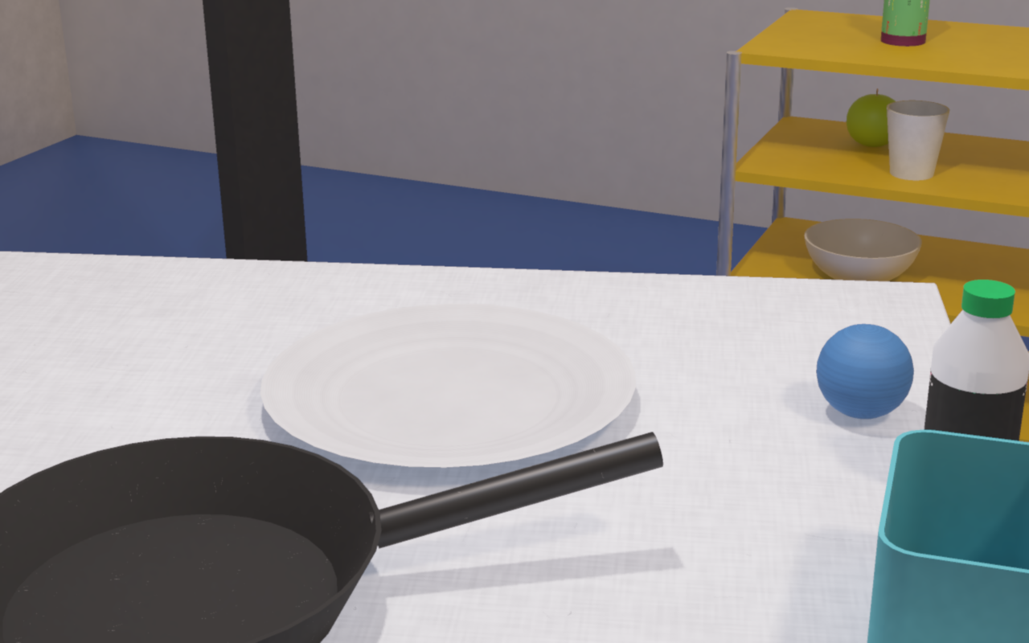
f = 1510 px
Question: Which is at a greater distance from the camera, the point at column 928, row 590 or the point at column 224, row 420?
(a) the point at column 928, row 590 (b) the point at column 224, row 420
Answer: b

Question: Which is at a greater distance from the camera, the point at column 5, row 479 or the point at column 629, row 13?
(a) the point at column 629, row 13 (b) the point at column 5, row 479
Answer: a

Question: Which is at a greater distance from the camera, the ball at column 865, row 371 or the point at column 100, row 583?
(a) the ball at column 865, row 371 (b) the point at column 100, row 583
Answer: a

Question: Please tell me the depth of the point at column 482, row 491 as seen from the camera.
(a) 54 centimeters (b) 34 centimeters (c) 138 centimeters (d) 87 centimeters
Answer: d

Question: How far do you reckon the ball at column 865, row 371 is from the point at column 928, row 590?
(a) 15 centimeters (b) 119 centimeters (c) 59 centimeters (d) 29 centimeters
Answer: d

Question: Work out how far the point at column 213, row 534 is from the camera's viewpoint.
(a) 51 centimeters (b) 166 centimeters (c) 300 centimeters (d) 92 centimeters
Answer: d

